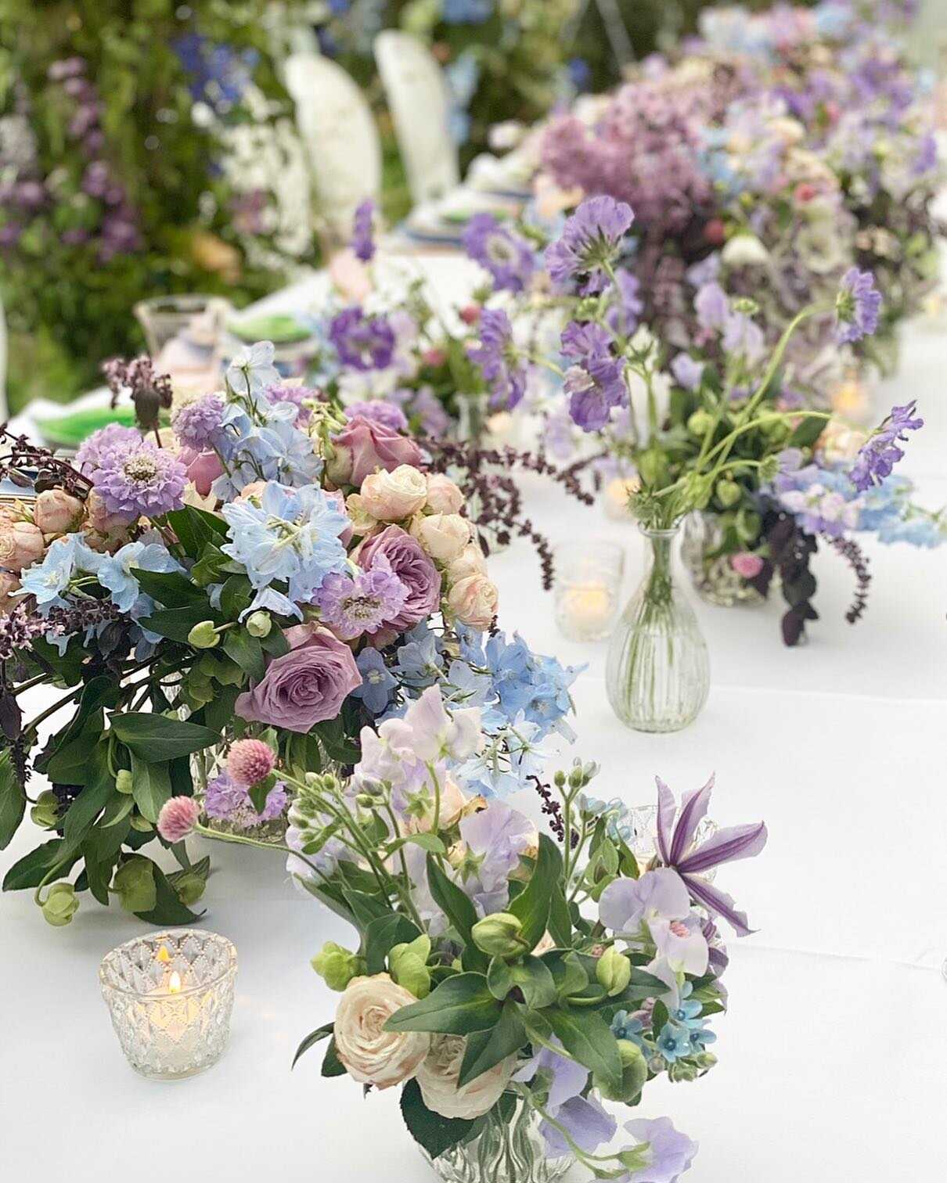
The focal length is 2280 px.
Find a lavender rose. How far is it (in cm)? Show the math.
Position in the image: (303, 683)
Opposite edges: (242, 718), (351, 649)
Apparent size = sqrt((351 - 242)^2 + (718 - 649)^2) = 129 px
Real size: about 6.8 cm
Depth = focal length * real size / apparent size = 2280 * 6.8 / 129 = 120.2 cm
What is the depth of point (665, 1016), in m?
0.97
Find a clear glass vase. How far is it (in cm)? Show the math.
Position in the image: (657, 649)
Opposite edges: (657, 730), (660, 531)
Apparent size = sqrt((660 - 657)^2 + (730 - 531)^2) = 199 px
Real size: about 12.7 cm
Depth = focal length * real size / apparent size = 2280 * 12.7 / 199 = 145.5 cm
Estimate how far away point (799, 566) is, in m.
1.61
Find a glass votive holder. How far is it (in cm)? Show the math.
Position in the image: (171, 1000)
Opposite edges: (166, 1079), (175, 931)
Apparent size = sqrt((175 - 166)^2 + (1079 - 931)^2) = 148 px
Real size: about 7.3 cm
Depth = focal length * real size / apparent size = 2280 * 7.3 / 148 = 112.5 cm
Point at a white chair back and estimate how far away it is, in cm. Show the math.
Position in the image: (335, 138)
Opposite edges: (314, 53), (349, 235)
Apparent size = sqrt((349 - 314)^2 + (235 - 53)^2) = 185 px
Real size: about 28.7 cm
Depth = focal length * real size / apparent size = 2280 * 28.7 / 185 = 353.7 cm
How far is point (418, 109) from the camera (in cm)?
404.0
